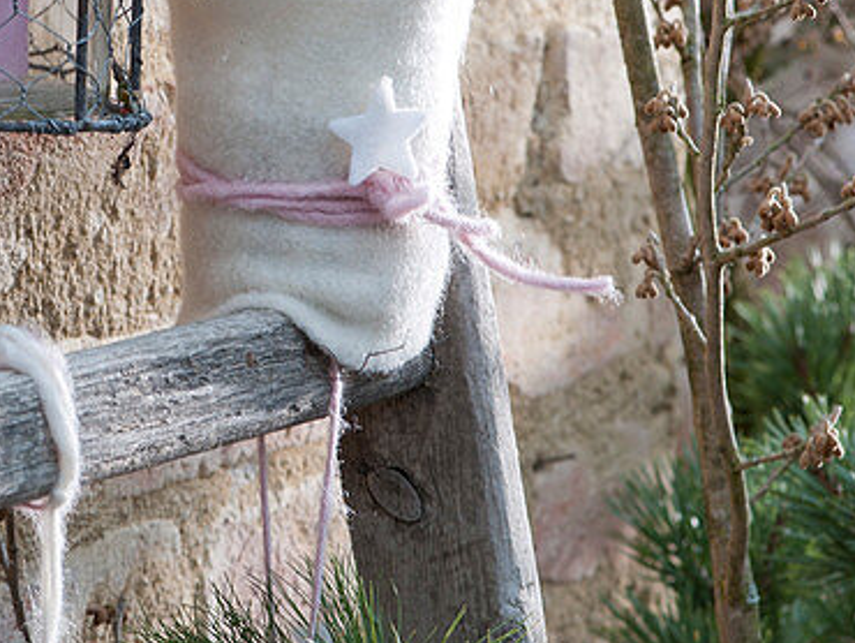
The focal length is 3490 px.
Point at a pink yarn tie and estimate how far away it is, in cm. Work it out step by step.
Pixel: (380, 211)
Endpoints: (176, 165), (613, 283)
Apparent size = sqrt((613 - 176)**2 + (283 - 165)**2) = 453 px
Real size ~ 20.2 cm
Distance = focal length * real size / apparent size = 3490 * 20.2 / 453 = 155.6 cm
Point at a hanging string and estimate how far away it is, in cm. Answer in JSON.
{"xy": [51, 556], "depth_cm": 148.2}
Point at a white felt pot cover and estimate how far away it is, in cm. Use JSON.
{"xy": [283, 132], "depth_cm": 155.7}
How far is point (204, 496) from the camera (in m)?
1.91
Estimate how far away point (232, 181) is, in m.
1.58
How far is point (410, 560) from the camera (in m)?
1.70
